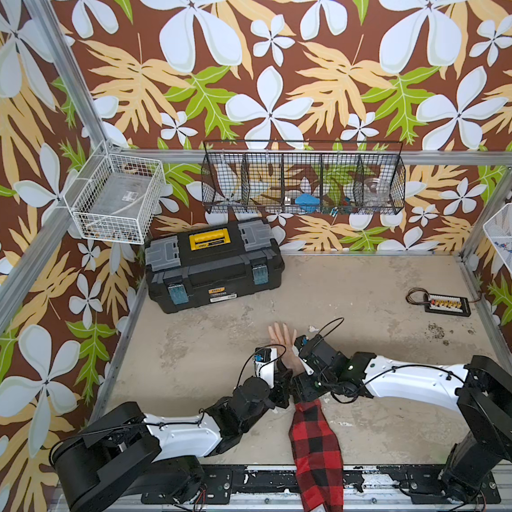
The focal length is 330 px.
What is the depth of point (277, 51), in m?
0.761
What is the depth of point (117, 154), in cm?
92.2
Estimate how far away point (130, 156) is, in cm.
92.5
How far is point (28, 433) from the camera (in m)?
0.672
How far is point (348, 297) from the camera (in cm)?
111.4
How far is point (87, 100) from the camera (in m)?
0.831
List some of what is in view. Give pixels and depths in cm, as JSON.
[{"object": "black power strip with cable", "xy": [447, 305], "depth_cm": 107.0}, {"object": "blue item in black basket", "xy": [308, 203], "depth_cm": 95.8}, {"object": "black wire basket", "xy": [268, 177], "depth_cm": 99.5}]
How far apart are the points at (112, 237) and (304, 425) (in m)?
0.665
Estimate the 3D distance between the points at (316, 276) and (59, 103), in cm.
84.9
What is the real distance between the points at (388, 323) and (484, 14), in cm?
78.9
